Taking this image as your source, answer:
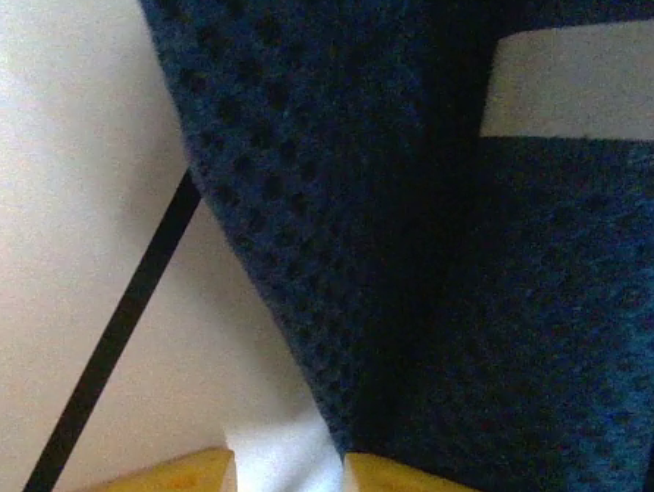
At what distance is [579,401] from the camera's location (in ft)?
0.22

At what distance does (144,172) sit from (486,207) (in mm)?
41

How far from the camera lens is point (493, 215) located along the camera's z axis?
72mm

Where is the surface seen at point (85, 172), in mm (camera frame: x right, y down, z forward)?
(-27, -8, 62)

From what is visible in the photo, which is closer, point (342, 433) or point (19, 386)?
point (19, 386)

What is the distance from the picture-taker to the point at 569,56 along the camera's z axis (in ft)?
0.21

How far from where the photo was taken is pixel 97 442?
0.07 meters

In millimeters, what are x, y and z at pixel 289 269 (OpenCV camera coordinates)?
(-4, 3, 68)

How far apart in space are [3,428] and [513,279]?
62 millimetres

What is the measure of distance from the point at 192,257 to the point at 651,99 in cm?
5.4

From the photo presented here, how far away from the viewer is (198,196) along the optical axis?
7.3 cm

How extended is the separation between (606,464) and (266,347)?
4.8 cm

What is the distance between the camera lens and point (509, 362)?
7.1 centimetres

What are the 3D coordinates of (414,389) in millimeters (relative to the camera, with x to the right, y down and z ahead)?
(12, 20, 83)

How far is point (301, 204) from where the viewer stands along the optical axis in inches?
2.57

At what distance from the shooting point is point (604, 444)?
0.229ft

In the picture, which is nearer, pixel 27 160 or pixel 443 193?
pixel 27 160

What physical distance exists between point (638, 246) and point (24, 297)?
66 mm

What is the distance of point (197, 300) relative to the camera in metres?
0.08
